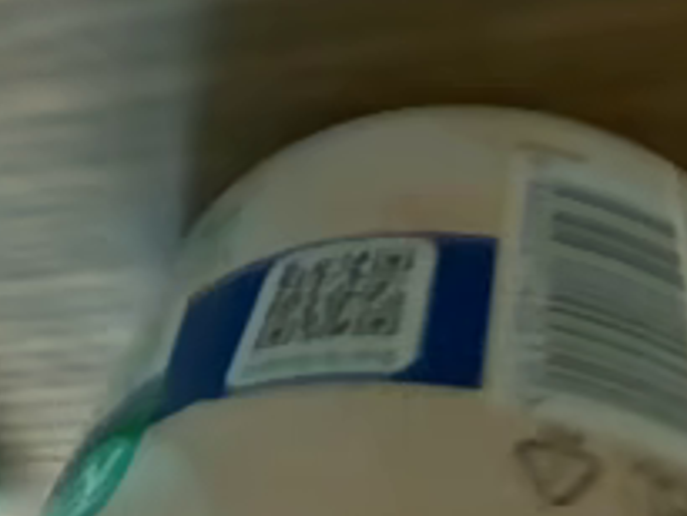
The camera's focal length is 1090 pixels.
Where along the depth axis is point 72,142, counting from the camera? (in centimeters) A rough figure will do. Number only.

11

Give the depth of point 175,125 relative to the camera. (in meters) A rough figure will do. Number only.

0.11

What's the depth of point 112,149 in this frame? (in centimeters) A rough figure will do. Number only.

11

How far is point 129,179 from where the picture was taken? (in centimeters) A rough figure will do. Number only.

11

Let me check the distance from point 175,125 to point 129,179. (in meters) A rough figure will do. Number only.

0.01

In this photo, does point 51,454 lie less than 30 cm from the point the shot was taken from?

Yes

